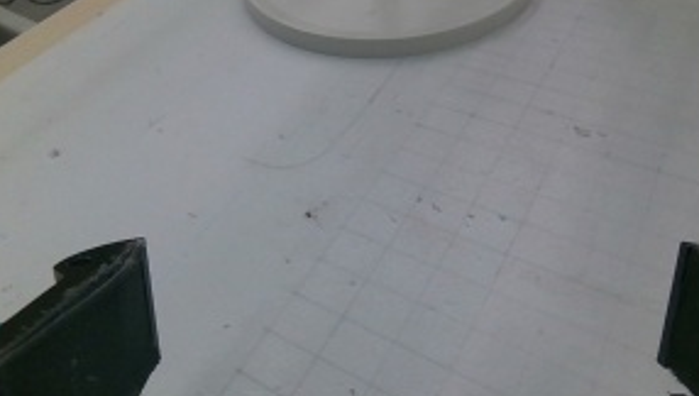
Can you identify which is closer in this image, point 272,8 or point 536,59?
point 536,59

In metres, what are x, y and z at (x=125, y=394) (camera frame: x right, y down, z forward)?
(-0.035, 0.031, 0.081)

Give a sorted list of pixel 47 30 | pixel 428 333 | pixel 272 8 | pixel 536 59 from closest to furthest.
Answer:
pixel 428 333 → pixel 536 59 → pixel 272 8 → pixel 47 30

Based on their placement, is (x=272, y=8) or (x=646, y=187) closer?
(x=646, y=187)

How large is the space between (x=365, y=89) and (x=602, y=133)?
13.0 cm

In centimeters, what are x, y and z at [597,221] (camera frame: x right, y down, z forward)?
(11.1, 1.0, 23.5)

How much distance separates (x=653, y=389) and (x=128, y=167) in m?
0.261

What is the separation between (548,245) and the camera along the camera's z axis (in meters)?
0.227

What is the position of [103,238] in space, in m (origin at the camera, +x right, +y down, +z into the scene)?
(-0.116, 0.019, 0.250)

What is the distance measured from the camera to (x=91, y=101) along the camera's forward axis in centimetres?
32.5

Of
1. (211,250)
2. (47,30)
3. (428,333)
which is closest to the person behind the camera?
(428,333)

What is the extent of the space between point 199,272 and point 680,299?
0.619ft

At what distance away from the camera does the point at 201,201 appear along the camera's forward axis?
0.262 m

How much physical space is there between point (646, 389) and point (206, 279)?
0.581 feet

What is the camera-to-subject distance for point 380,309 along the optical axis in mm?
213

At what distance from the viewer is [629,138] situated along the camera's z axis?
0.883 feet

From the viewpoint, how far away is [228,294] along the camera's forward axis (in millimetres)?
223

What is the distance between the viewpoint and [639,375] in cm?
18.6

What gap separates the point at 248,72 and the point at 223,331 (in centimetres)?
17.9

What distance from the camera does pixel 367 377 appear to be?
7.61 inches

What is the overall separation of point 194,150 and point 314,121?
0.067 meters

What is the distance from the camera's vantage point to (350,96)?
30.9cm

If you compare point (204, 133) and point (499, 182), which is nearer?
point (499, 182)
